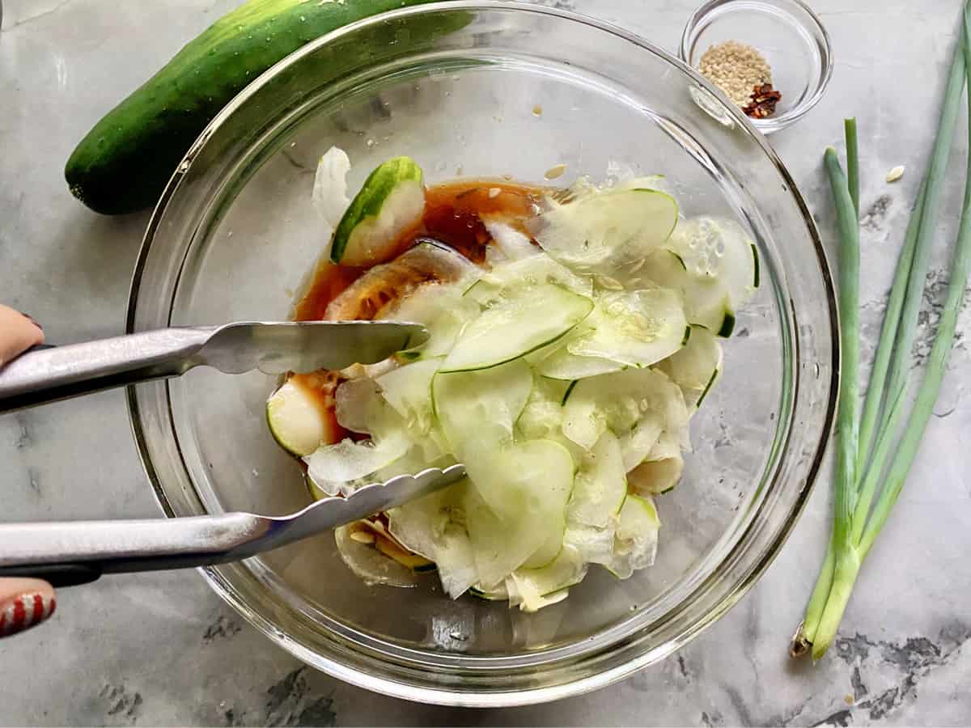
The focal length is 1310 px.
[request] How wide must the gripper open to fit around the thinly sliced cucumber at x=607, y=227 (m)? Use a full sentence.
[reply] To fit around the thinly sliced cucumber at x=607, y=227, the fingers should spread 0.029 metres.
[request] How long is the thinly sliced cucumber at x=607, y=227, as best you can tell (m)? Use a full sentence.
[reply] The longest visible dimension of the thinly sliced cucumber at x=607, y=227 is 0.052 metres.
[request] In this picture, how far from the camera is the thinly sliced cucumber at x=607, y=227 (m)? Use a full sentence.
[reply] The camera sees the thinly sliced cucumber at x=607, y=227 at a depth of 0.479 metres.
